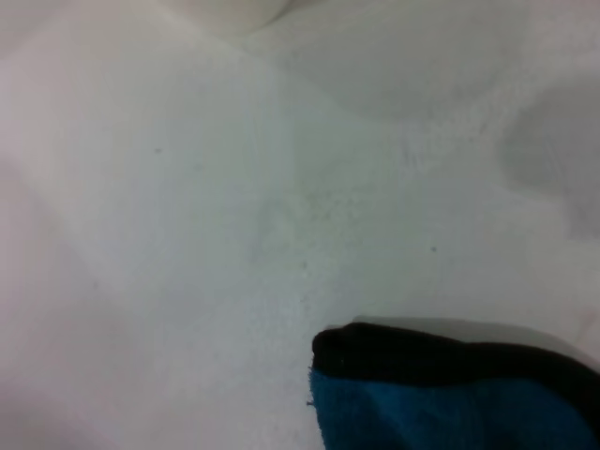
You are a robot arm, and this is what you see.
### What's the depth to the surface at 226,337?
301 mm.

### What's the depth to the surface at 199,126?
294 mm.

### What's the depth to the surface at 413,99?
259 mm.

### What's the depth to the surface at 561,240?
246 mm.

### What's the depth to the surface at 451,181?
257 mm.

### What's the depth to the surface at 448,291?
262 mm.

